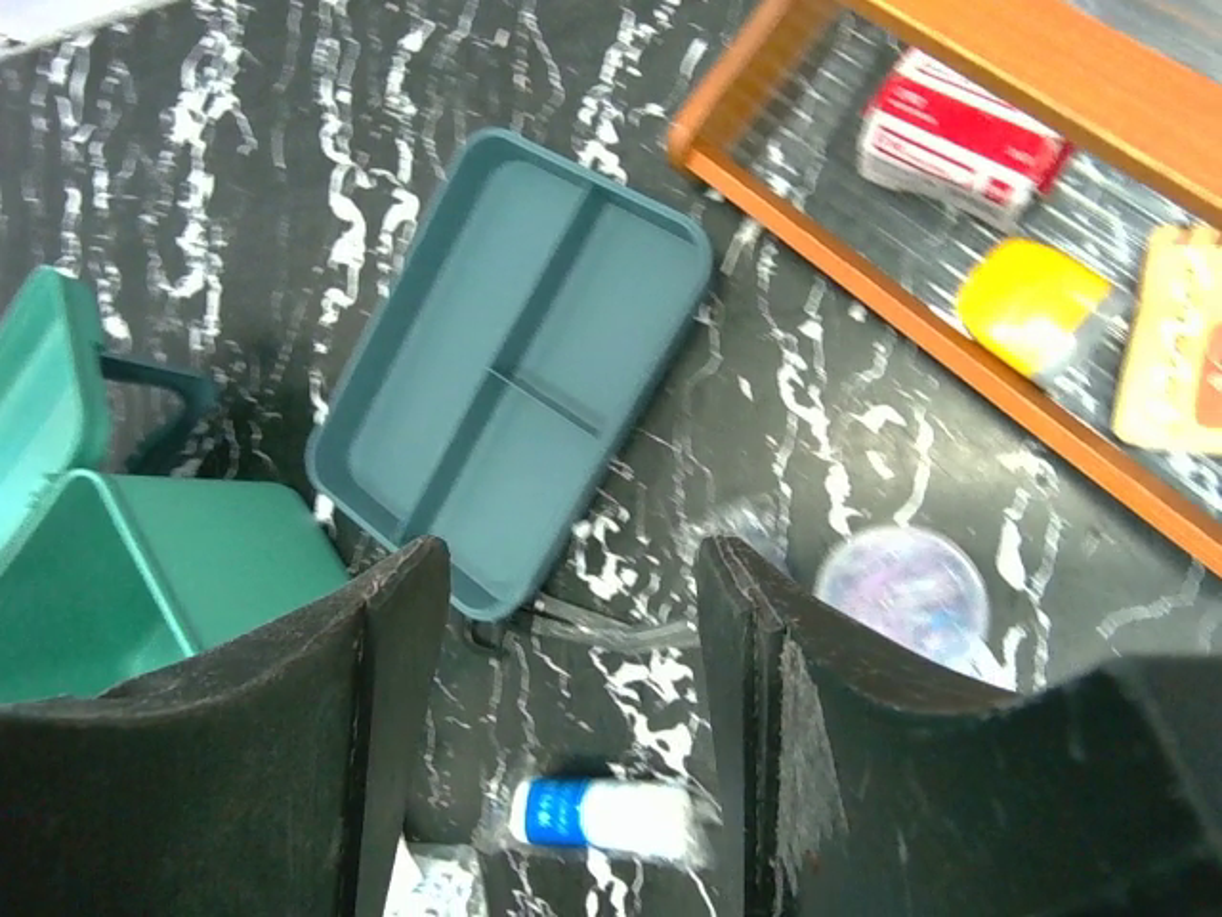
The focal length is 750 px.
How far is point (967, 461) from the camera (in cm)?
31.1
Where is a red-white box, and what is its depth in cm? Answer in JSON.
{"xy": [940, 138], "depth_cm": 28.4}
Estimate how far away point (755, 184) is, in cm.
33.0
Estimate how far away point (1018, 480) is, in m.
0.303
